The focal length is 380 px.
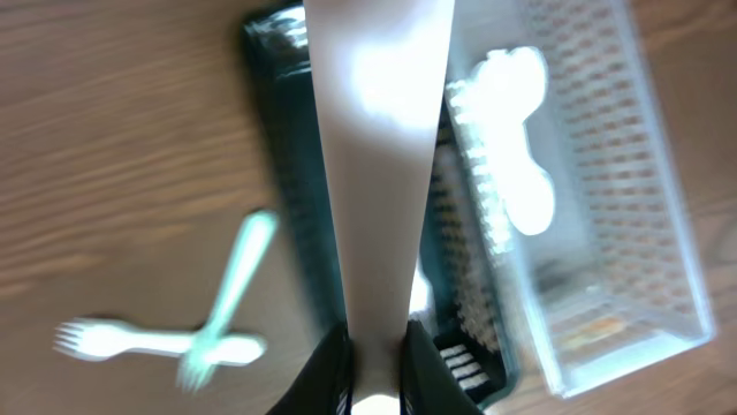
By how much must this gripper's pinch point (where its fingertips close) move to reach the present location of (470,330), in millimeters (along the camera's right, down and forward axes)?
(83, 66, 210)

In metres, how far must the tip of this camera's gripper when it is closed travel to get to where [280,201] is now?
0.24

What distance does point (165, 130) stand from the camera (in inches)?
12.21

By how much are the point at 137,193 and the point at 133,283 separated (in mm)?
75

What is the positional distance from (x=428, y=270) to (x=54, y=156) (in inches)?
12.79

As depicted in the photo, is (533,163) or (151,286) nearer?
(151,286)

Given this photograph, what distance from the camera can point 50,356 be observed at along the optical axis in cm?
30.5

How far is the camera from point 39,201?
30.1 centimetres

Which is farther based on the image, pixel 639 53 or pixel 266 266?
pixel 639 53

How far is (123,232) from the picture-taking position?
0.31m

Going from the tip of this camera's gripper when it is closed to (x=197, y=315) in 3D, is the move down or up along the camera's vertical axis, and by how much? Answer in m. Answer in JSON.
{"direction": "down", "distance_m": 0.058}

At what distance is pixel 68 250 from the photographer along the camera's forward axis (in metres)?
0.30

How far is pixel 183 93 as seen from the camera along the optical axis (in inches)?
12.24

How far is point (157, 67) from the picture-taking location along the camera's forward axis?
0.31 m

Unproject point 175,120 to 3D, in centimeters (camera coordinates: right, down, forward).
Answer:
(-16.3, -7.3, 31.1)

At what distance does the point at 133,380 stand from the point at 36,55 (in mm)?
277

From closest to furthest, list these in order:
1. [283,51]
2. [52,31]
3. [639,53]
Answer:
[283,51] < [52,31] < [639,53]

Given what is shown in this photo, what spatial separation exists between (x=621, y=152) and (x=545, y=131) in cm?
8.2

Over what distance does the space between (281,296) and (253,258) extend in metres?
0.04

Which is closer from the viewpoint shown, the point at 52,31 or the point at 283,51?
the point at 283,51

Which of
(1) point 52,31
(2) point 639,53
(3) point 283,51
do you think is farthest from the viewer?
(2) point 639,53

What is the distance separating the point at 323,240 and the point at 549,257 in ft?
0.70

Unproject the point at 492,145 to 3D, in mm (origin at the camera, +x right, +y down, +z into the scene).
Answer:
(105, -53, 320)

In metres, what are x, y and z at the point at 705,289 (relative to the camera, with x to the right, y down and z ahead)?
(0.337, 0.082, 0.372)

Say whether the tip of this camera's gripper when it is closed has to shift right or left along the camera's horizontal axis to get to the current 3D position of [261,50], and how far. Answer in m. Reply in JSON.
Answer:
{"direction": "left", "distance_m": 0.076}

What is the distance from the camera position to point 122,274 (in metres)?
0.31

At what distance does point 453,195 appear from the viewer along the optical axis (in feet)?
0.94
